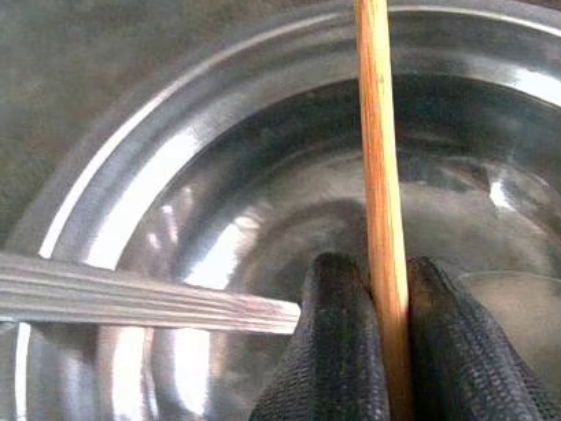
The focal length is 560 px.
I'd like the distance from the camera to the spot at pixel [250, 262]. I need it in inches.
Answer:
6.2
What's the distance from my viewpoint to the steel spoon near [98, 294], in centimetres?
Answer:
12.0
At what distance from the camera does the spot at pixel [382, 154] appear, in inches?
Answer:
3.9
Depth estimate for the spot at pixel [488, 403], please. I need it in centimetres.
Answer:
5.8
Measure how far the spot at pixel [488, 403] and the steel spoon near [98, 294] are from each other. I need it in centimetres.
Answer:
8.7
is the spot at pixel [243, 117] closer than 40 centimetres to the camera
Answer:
Yes.
